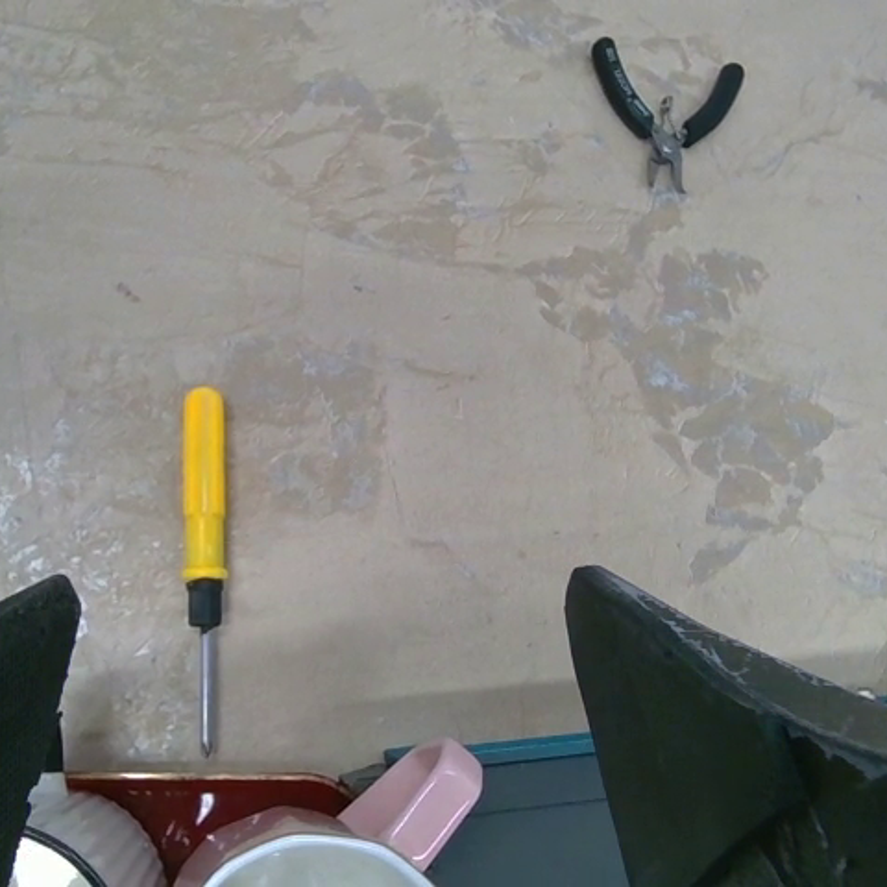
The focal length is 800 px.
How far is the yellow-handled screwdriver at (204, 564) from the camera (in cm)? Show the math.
True size ~ 14.8 cm
Opposite edges: (202, 387), (208, 756)
Apparent size = sqrt((208 - 202)**2 + (756 - 387)**2) = 369 px
Distance = focal length * true size / apparent size = 800 * 14.8 / 369 = 32.1 cm
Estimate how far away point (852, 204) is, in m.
0.427
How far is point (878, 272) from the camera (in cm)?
41.7
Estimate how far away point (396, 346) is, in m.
0.368
